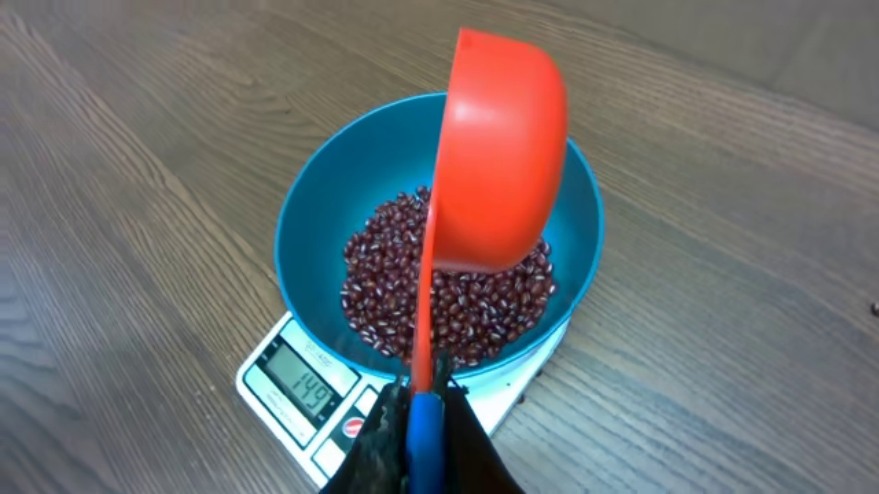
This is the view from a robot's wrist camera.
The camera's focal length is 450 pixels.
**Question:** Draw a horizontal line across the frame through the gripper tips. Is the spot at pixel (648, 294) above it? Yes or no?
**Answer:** Yes.

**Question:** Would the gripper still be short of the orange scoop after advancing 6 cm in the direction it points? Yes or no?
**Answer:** No.

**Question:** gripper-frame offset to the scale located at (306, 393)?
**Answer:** Left 8.4 cm, then down 13.4 cm, then forward 14.8 cm.

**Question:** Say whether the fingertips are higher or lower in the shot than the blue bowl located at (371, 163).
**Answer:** Lower.

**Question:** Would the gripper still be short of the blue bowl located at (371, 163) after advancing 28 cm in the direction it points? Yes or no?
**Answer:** No.

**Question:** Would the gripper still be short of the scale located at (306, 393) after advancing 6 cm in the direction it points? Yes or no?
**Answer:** Yes.

